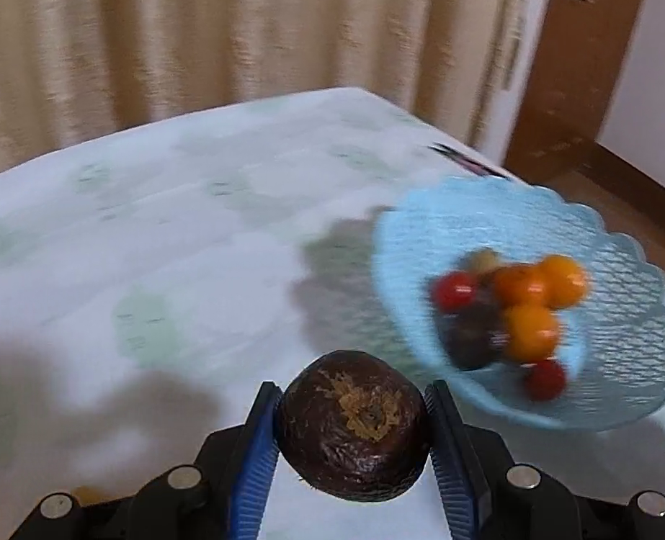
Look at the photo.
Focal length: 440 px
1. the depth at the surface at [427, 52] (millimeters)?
Relative to the camera, the surface at [427, 52] sits at a depth of 880 mm.
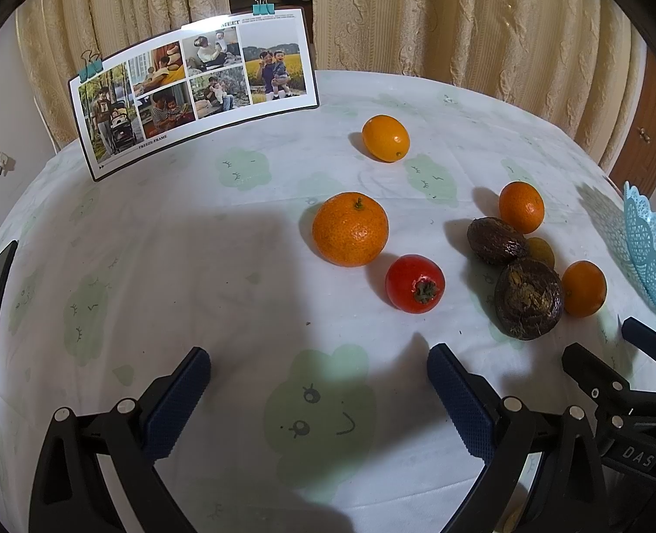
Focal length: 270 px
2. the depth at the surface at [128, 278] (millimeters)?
Relative to the camera, the surface at [128, 278] sits at a depth of 136 mm.
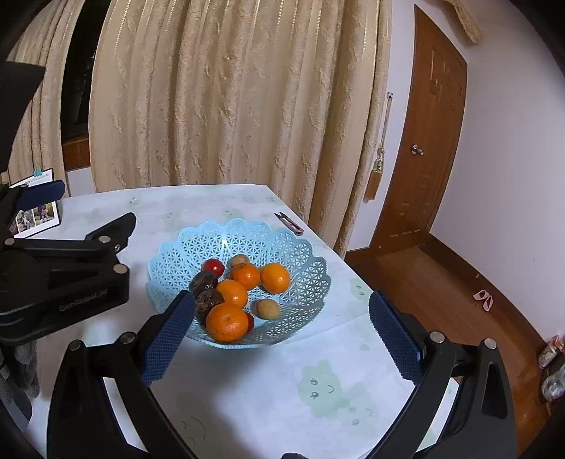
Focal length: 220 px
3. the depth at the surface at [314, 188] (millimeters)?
Relative to the camera, the surface at [314, 188] sits at a depth of 986 mm.
